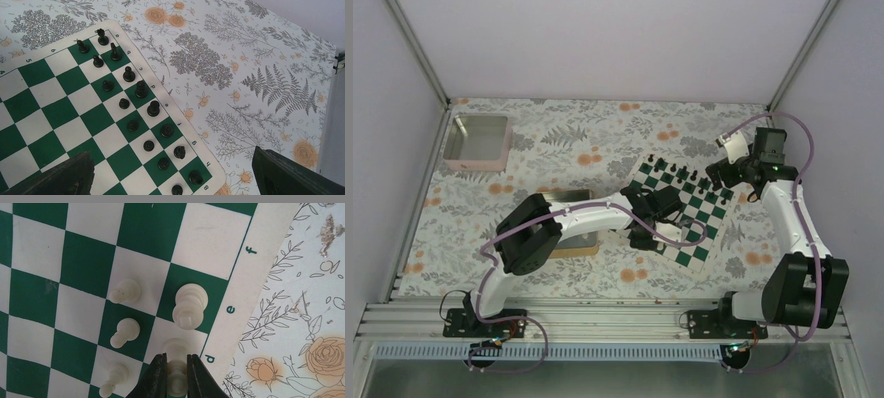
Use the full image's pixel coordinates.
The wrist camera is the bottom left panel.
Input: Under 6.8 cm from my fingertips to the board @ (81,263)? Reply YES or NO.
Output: NO.
